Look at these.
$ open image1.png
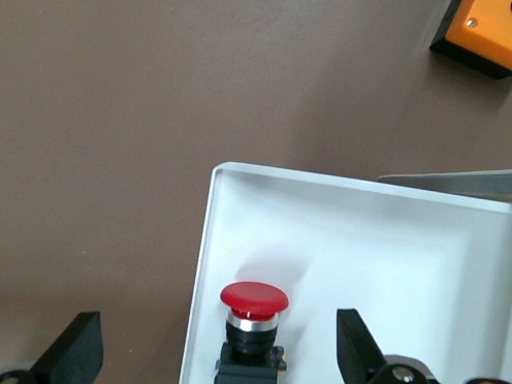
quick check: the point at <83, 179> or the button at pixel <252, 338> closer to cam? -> the button at pixel <252, 338>
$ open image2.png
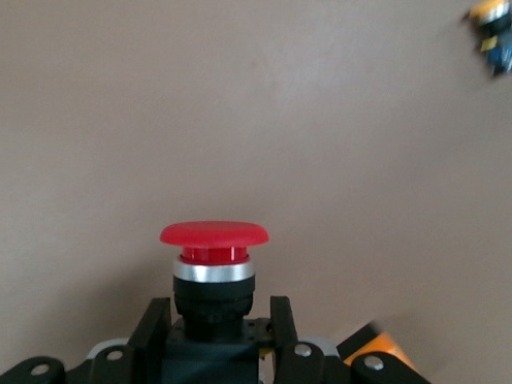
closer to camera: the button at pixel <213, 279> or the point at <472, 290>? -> the button at pixel <213, 279>
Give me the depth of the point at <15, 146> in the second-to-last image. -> 0.39m
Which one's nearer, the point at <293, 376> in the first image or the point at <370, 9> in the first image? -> the point at <293, 376> in the first image
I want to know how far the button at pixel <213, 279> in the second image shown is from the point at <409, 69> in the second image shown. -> 0.38m
